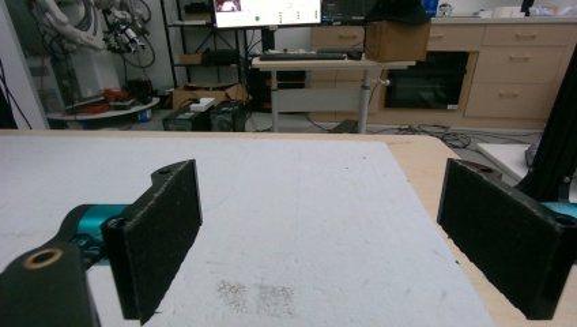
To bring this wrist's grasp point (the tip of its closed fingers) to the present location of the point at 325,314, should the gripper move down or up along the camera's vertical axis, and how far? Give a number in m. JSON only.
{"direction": "down", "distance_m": 0.085}

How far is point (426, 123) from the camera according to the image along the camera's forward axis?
8.824 feet

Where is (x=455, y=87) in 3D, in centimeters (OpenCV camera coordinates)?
(145.8, -65.6, 256.8)

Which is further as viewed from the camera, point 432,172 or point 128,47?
point 128,47

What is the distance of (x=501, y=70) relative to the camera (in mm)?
2409

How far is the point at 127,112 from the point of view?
2.711m

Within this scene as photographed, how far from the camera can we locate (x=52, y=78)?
2551 millimetres

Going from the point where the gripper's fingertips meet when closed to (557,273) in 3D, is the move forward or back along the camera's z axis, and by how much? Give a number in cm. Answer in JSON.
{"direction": "back", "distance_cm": 4.8}

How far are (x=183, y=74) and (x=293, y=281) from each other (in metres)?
3.622

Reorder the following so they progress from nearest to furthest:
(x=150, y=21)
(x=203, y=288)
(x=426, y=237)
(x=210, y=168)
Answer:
(x=203, y=288) → (x=426, y=237) → (x=210, y=168) → (x=150, y=21)

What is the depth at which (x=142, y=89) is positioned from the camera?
3180 millimetres

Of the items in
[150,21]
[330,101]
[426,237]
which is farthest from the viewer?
[150,21]

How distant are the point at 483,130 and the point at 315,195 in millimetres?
2882

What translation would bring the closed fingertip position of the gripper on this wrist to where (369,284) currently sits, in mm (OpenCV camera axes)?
(46, 75, 86)

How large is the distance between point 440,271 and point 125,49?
3.276 meters

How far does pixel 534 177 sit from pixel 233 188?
110.7 centimetres

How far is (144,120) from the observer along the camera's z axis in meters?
2.913

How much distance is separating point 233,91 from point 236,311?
270.6 cm

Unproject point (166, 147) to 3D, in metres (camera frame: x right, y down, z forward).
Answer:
(-0.175, -0.022, 0.426)

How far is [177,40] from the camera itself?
3.284 meters

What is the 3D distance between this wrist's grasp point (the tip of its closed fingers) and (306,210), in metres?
0.171

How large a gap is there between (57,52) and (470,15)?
3.603 meters

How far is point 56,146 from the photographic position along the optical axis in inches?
17.56

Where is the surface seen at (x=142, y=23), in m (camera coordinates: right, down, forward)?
(-1.522, -1.452, 3.065)

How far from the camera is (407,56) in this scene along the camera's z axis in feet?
4.757

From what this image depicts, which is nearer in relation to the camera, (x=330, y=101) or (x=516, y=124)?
(x=330, y=101)
